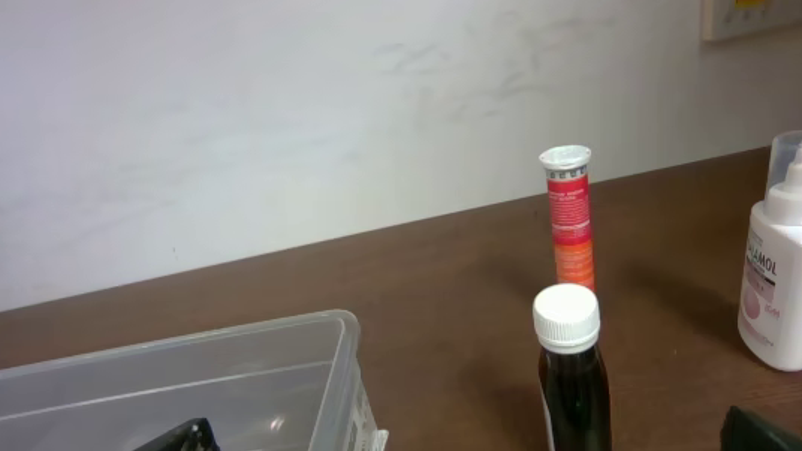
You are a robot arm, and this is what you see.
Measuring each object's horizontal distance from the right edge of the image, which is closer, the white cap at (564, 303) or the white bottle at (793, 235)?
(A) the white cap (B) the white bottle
(B)
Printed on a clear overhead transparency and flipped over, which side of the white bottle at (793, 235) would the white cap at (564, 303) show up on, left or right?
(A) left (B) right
(B)
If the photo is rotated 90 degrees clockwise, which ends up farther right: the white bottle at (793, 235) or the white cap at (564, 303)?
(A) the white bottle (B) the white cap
(A)
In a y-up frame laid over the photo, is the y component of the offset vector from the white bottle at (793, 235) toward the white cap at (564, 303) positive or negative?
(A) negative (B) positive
(A)
